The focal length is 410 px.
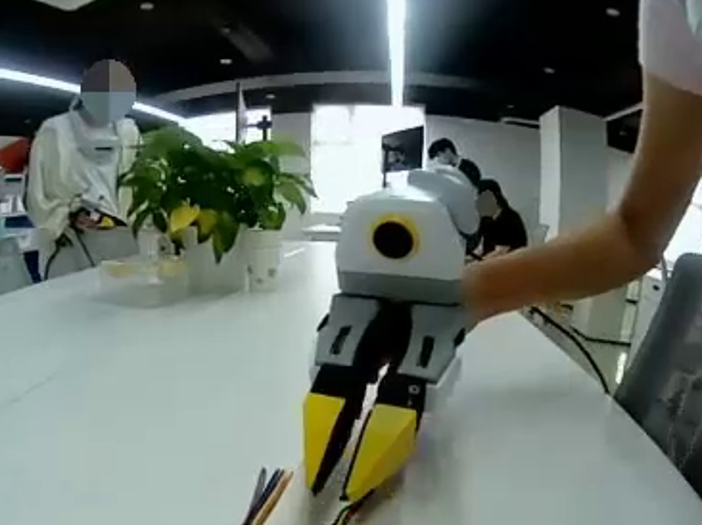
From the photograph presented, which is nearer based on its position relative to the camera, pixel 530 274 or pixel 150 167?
pixel 530 274

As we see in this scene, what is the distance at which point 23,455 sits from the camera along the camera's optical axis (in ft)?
0.616

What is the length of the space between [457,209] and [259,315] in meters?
0.400

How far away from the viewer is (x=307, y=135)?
5917 mm

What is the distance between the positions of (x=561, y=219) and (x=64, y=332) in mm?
5296

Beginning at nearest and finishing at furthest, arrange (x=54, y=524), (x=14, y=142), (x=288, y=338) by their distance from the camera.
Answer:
(x=54, y=524) → (x=288, y=338) → (x=14, y=142)

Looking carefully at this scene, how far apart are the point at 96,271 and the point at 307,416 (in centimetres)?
119.9

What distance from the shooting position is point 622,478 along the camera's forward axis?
7.96 inches

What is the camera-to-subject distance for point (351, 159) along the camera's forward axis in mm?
5837

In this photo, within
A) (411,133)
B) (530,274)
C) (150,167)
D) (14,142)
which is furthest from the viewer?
(14,142)

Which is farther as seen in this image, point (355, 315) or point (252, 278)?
point (252, 278)

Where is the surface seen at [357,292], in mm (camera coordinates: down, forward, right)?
(19, 258, 4)

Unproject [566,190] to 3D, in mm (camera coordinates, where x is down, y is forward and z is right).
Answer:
(-1057, 4672, 2766)

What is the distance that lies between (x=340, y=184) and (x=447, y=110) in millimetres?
1955

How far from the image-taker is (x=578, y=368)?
414mm

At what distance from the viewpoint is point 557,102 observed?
469.0 cm

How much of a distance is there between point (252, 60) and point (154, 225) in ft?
15.245

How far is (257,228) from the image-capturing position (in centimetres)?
75.0

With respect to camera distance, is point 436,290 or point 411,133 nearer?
point 436,290

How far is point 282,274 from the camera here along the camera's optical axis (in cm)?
95.3

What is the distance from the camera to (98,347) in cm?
41.1

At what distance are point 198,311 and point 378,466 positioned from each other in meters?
0.500

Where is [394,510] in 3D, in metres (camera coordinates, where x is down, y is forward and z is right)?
(0.129, 0.184, 0.025)
